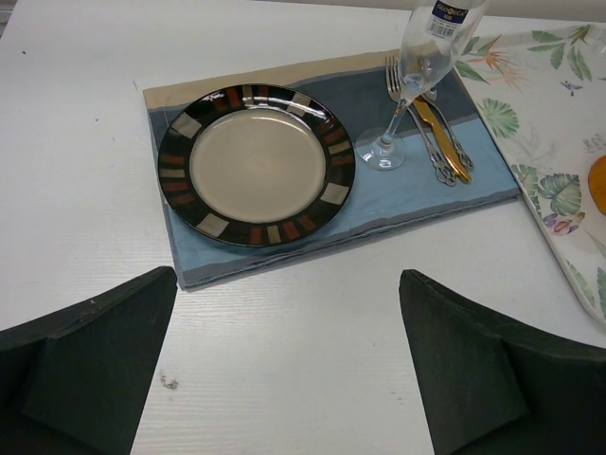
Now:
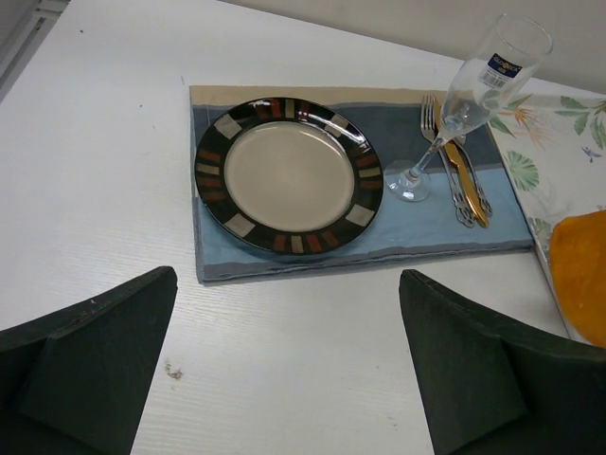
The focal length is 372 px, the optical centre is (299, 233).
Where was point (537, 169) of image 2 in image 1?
[515, 113]
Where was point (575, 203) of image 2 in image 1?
[559, 142]
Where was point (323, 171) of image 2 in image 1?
[292, 154]
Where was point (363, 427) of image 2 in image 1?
[367, 407]
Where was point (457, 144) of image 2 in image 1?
[428, 101]
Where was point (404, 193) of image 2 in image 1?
[380, 162]
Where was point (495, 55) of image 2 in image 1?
[438, 2]
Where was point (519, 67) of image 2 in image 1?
[465, 11]
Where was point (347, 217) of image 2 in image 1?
[322, 197]
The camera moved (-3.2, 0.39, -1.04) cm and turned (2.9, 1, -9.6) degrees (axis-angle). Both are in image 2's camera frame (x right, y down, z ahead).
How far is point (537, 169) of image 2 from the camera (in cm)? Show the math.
Match in image 1: (515, 113)
Lens distortion: small
With the camera's turn undone = (515, 113) rotated by (-2.9, -1, 9.6) degrees = (519, 171)
Disparity in x = 519 - 537 = -18 px
Pixels from centre = 519 - 299 = 220 px
Depth = (focal length * move right - pixels from centre * move ahead) / disparity = (372 * (-3.2) - 220 * (-1.04)) / (-18) = (-1190.4 - (-228.8)) / (-18) = -961.6 / (-18) = 53.4 cm
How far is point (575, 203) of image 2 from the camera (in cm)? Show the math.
Match in image 1: (559, 142)
Lens distortion: small
With the camera's turn undone = (559, 142) rotated by (-2.9, -1, 9.6) degrees = (557, 206)
Disparity in x = 557 - 575 = -18 px
Pixels from centre = 557 - 299 = 258 px
Depth = (focal length * move right - pixels from centre * move ahead) / disparity = (372 * (-3.2) - 258 * (-1.04)) / (-18) = (-1190.4 - (-268.32)) / (-18) = -922.08 / (-18) = 51.2 cm
